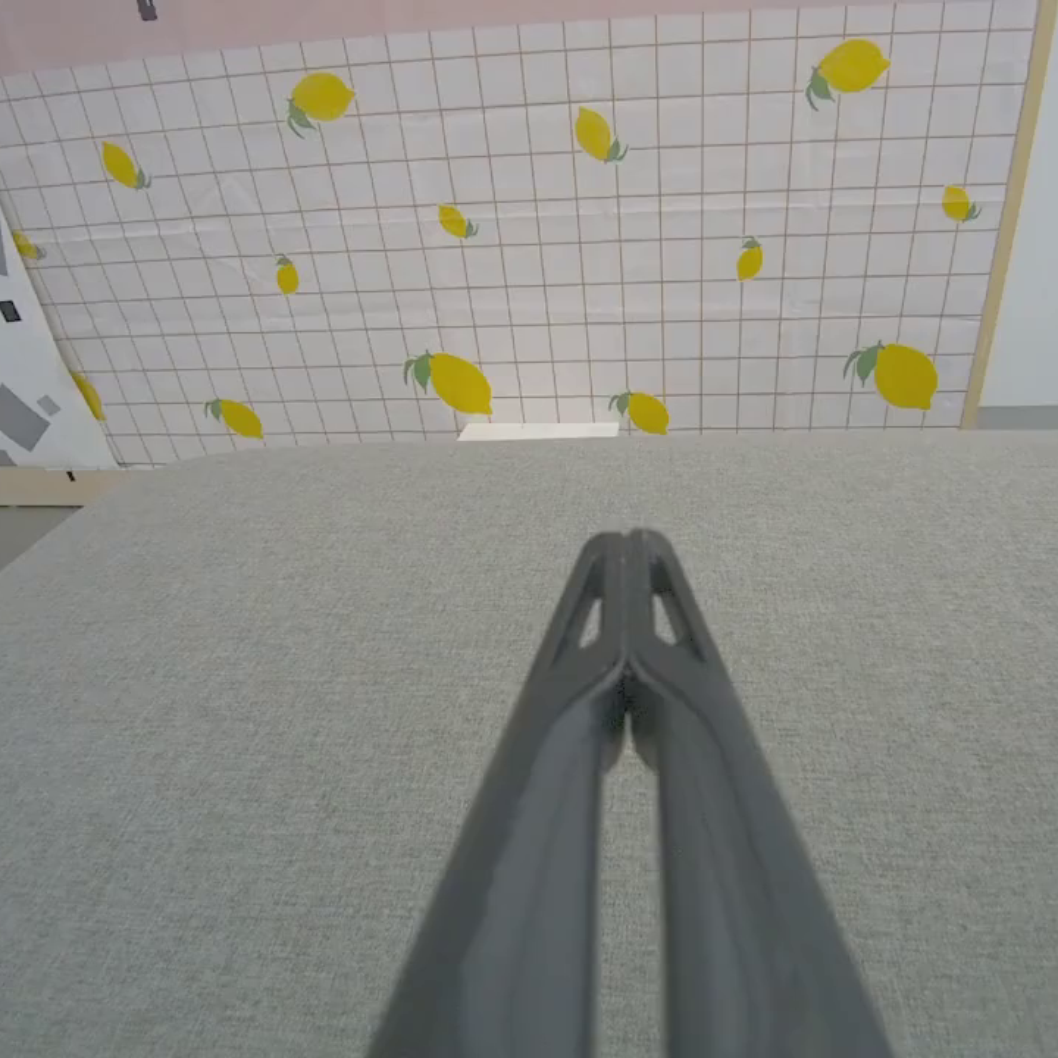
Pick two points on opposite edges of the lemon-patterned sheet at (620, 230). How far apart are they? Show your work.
Real size ≈ 126.2 cm
Endpoints: (28, 260), (1003, 211)
Size in pixels = √((1003 - 28)² + (260 - 211)²) = 976 px
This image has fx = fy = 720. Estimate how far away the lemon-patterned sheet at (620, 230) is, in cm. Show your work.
Depth = focal length × real size / size in pixels = 720 × 126.2 / 976 = 93.1 cm
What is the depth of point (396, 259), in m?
0.918
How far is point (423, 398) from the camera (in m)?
1.019
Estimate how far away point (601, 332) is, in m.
0.943
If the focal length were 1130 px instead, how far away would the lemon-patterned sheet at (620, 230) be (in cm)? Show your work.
Depth = focal length × real size / size in pixels = 1130 × 126.2 / 976 = 146.1 cm
